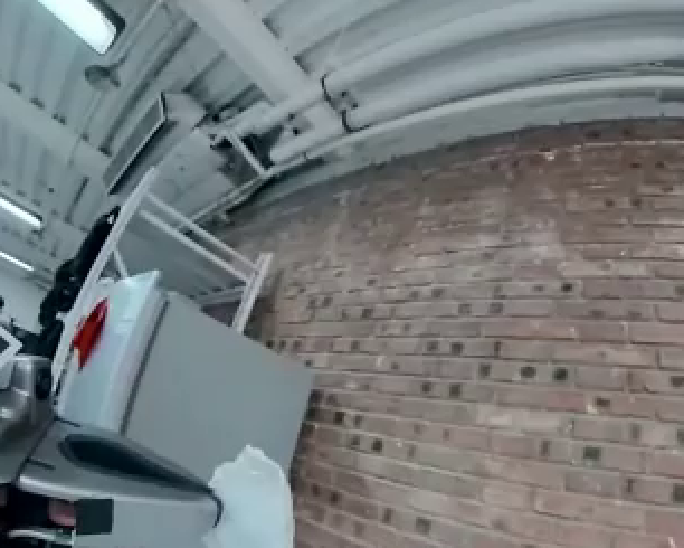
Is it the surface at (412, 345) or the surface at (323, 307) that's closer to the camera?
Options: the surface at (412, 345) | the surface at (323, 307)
the surface at (412, 345)
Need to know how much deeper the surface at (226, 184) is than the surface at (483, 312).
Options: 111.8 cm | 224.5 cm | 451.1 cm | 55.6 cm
111.8 cm
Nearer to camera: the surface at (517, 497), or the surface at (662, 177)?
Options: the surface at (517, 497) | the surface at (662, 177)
the surface at (517, 497)
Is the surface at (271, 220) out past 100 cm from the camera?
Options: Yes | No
Yes
